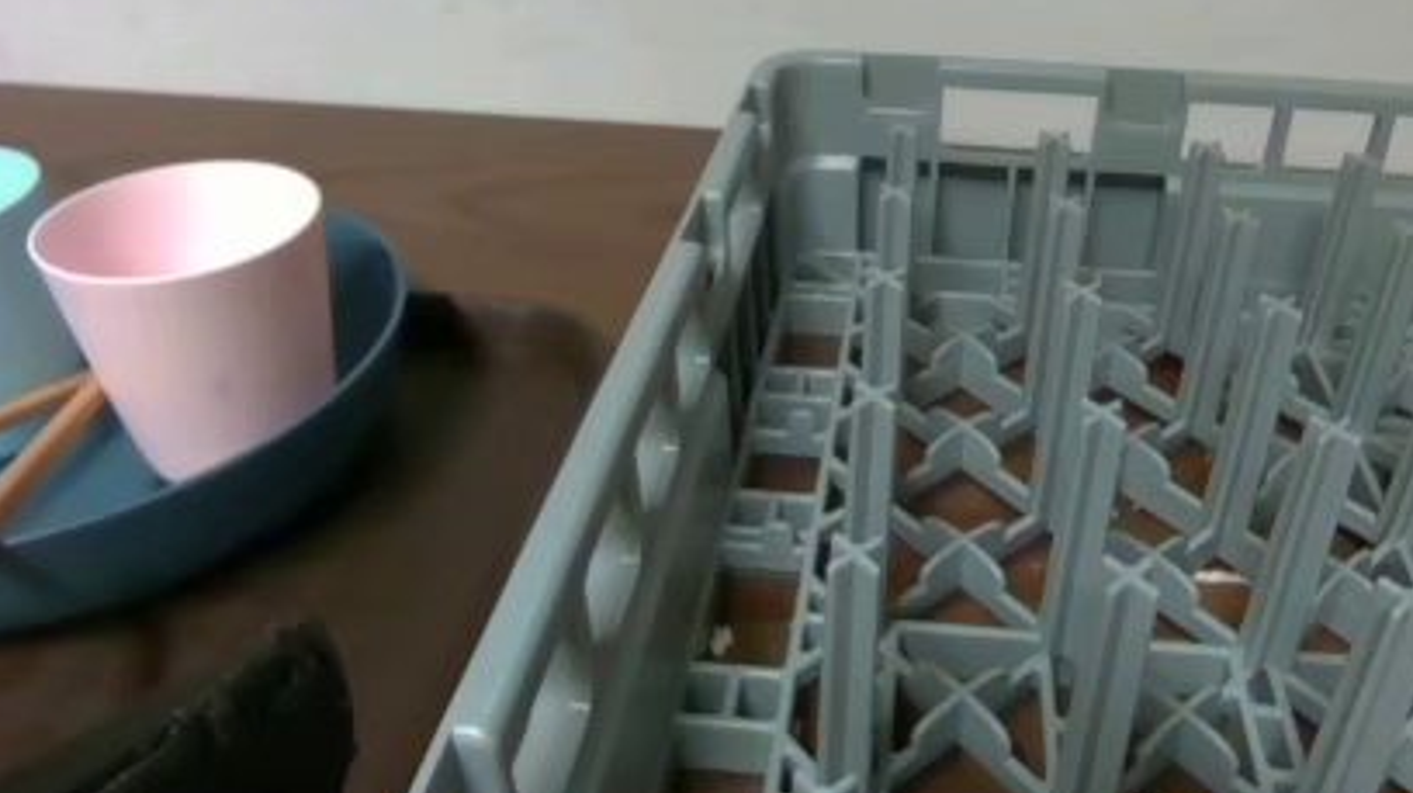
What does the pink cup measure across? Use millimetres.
69mm
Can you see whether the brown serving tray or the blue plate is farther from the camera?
the brown serving tray
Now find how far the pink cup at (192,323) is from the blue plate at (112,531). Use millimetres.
56mm
